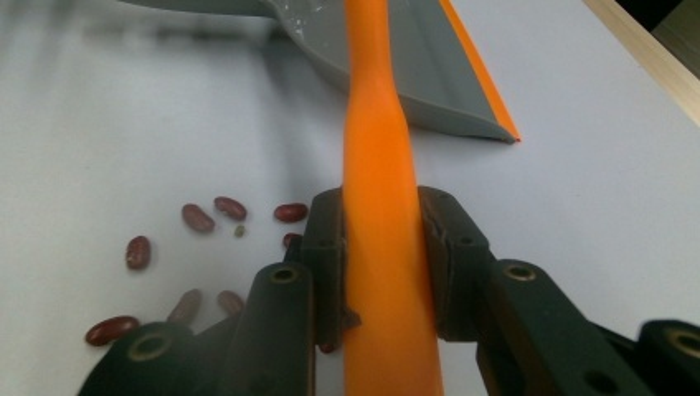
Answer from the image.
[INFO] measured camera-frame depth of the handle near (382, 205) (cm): 8.9
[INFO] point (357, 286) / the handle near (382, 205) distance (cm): 2.1
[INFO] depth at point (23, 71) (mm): 193
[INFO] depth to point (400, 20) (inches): 11.0
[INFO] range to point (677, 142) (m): 0.248
